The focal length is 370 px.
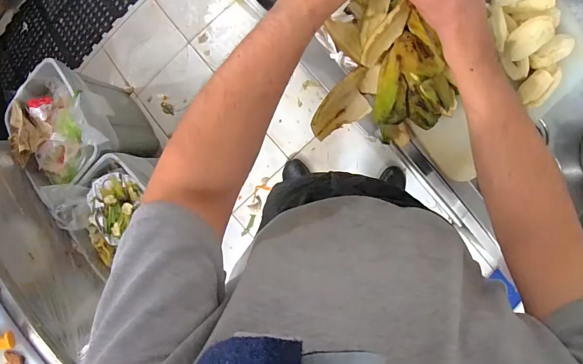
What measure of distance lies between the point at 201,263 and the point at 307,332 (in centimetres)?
9.2

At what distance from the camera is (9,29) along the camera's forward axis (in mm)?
1258

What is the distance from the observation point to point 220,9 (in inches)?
50.03

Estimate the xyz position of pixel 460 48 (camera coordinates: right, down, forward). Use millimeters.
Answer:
(154, -122, 297)

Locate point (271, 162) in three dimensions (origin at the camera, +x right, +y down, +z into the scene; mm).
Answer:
(-71, -68, 1309)

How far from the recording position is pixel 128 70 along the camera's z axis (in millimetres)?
1296

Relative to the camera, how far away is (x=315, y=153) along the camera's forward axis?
127.0cm

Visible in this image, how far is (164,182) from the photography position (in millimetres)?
293

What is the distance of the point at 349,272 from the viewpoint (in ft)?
0.954

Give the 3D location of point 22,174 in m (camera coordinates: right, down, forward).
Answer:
(-0.810, 0.001, 0.887)

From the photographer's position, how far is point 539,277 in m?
0.255

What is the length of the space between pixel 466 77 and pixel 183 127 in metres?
0.255

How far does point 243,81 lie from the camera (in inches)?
11.62

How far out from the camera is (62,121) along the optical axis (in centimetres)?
89.9
